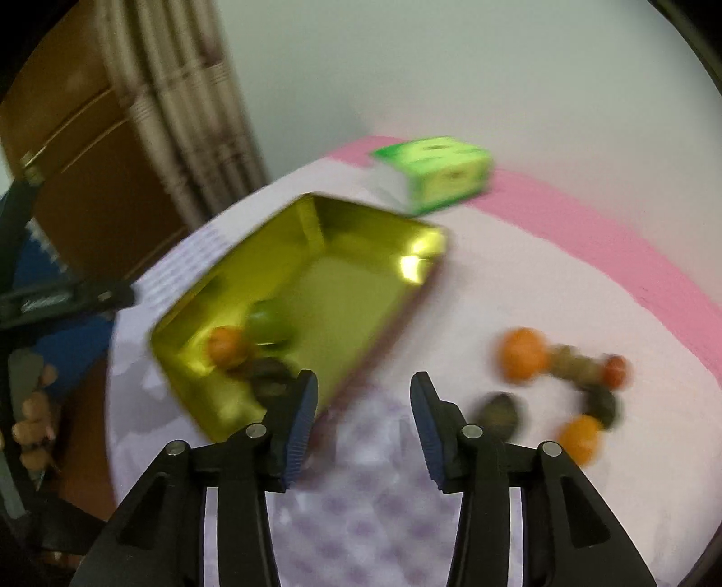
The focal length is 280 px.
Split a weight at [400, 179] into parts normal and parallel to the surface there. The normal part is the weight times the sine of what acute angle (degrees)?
~1 degree.
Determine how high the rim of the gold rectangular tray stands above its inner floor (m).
~0.05 m.
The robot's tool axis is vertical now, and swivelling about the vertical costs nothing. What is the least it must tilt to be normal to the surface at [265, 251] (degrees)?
~88 degrees.
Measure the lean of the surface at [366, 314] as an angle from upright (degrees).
~89 degrees.
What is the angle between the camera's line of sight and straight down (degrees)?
~41 degrees.
